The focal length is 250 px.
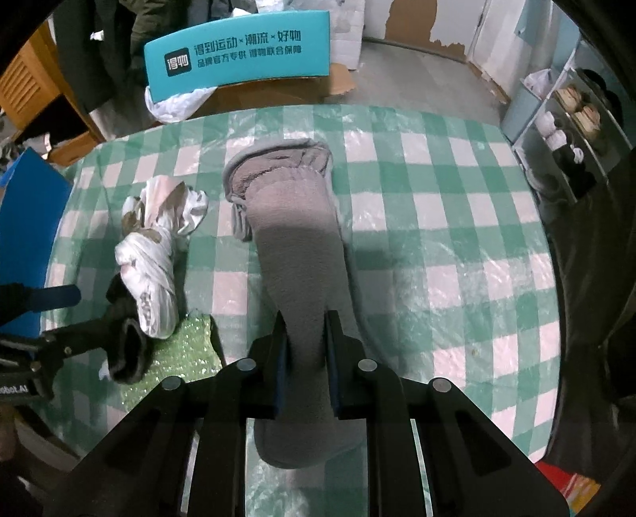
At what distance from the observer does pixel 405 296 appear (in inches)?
7.27

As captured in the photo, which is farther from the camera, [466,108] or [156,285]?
[466,108]

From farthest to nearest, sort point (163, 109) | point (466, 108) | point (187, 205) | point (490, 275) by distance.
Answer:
point (466, 108) → point (163, 109) → point (187, 205) → point (490, 275)

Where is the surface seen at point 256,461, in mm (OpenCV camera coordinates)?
(-39, 155, 135)

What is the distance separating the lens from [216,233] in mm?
208

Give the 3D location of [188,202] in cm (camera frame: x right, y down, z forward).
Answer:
(-11.4, -5.3, 21.1)

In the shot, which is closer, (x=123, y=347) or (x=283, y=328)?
(x=283, y=328)

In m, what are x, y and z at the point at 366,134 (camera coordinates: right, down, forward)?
(0.059, -0.124, 0.221)

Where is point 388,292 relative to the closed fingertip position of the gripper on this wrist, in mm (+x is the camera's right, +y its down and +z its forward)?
(63, -8, 58)

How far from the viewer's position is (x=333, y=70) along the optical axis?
47.6 cm

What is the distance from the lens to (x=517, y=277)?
0.17m

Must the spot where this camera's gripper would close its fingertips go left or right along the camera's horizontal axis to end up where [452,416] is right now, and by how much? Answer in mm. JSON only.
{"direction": "right", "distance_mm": 39}

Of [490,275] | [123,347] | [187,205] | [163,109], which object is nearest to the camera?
[123,347]

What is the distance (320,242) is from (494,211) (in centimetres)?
19.8

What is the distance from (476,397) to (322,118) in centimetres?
30.1

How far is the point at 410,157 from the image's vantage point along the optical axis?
21.7 centimetres

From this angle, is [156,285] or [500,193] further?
[500,193]

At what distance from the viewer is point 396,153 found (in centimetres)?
21.8

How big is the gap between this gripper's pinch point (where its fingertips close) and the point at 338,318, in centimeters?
3.2

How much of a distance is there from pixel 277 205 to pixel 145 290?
0.12 m

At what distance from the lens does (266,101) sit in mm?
418

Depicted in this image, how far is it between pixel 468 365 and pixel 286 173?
20.4 centimetres

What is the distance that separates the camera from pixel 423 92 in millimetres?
815

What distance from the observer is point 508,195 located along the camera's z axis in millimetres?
191

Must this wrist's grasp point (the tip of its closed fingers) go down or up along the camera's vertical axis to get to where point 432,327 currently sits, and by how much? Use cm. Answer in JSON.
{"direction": "down", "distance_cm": 2.0}

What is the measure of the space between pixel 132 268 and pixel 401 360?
22.2 centimetres

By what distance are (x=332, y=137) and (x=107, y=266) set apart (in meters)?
0.27
